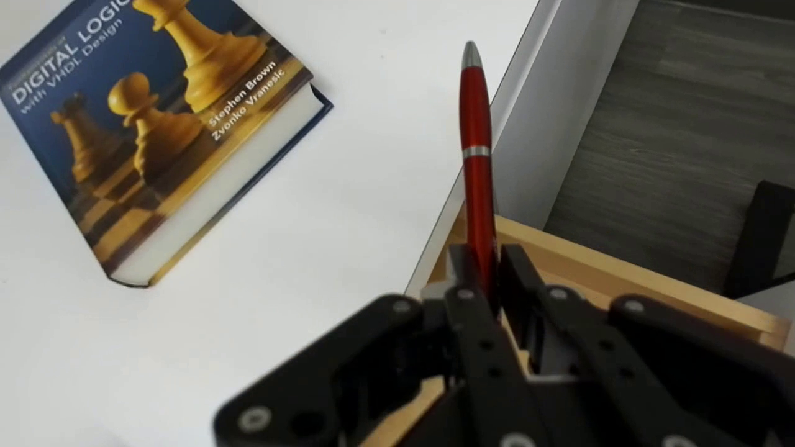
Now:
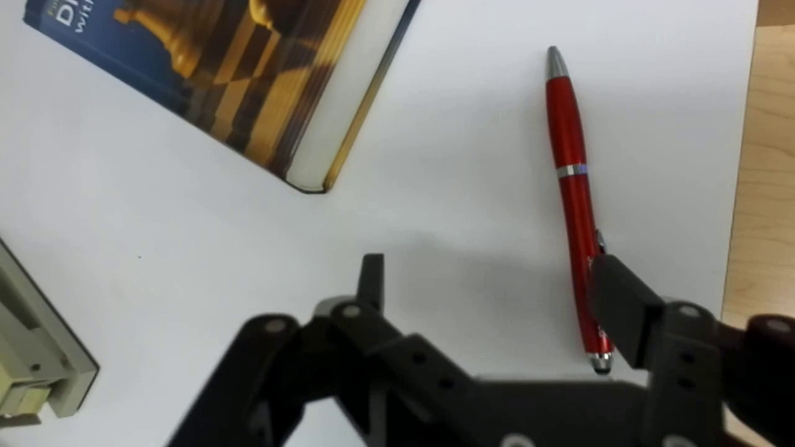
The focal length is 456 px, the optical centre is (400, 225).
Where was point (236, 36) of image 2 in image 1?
[119, 170]
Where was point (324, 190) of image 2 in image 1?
[147, 285]
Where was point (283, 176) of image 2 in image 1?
[109, 275]
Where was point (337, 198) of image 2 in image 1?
[154, 293]
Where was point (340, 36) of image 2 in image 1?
[177, 200]
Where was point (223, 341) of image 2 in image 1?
[37, 369]
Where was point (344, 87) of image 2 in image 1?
[175, 228]
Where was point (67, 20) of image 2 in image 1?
[19, 100]
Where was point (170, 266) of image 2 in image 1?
[24, 297]
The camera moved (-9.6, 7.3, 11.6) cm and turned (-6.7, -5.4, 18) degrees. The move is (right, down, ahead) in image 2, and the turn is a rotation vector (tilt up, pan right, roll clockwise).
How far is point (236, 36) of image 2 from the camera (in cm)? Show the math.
Match in image 1: (119, 170)
Lens distortion: small
Corrected for the turn = (119, 170) rotated by (6.7, 5.4, -18) degrees = (161, 200)
Parallax in y = 200 - 36 = 164 px
Pixels from centre = 200 - 225 = -25 px
Depth = (focal length * move down - pixels from centre * move ahead) / parallax = (456 * 7.3 - (-25) * 11.6) / 164 = (3328.8 - (-290)) / 164 = 3618.8 / 164 = 22.1 cm
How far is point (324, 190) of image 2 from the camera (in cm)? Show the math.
Match in image 1: (147, 285)
Lens distortion: small
Corrected for the turn = (147, 285) rotated by (6.7, 5.4, -18) degrees = (224, 295)
Parallax in y = 295 - 190 = 105 px
Pixels from centre = 295 - 225 = 70 px
Depth = (focal length * move down - pixels from centre * move ahead) / parallax = (456 * 7.3 - 70 * 11.6) / 105 = (3328.8 - 812) / 105 = 2516.8 / 105 = 24.0 cm
